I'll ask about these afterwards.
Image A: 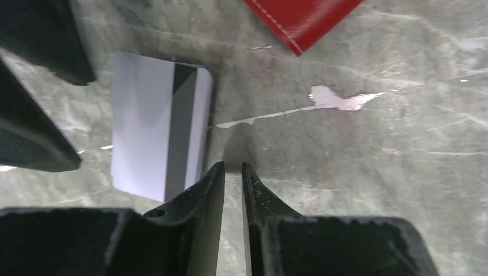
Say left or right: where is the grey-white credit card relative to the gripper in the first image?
left
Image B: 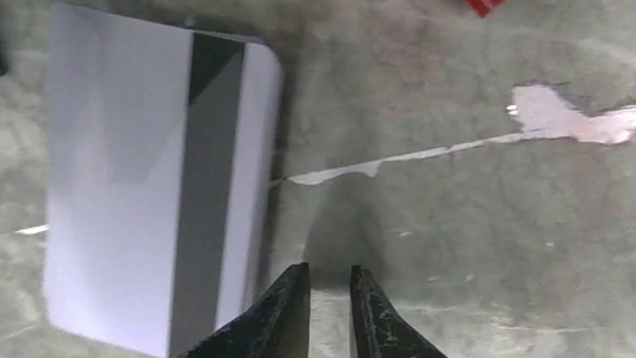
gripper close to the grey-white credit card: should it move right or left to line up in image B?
left
